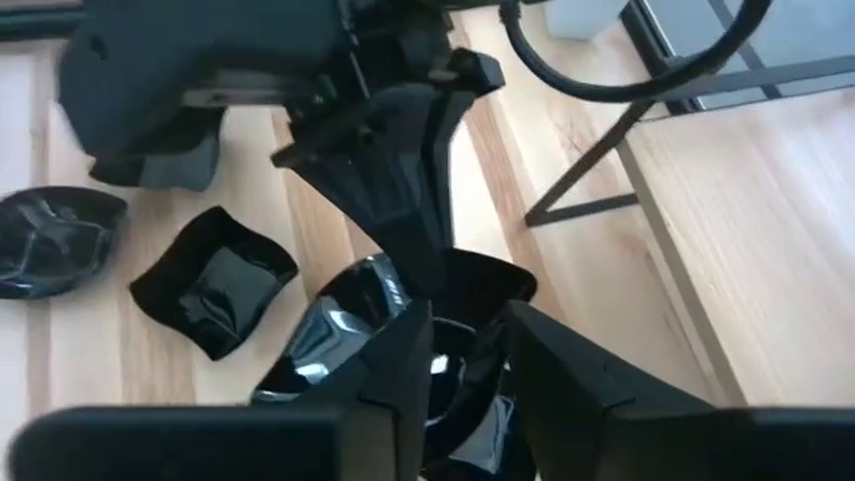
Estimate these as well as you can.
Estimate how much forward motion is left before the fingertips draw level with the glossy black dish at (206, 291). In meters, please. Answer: 0.187 m
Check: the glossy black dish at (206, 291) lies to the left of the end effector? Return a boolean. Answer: true
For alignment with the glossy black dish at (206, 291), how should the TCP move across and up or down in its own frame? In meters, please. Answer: left 0.173 m, then down 0.089 m
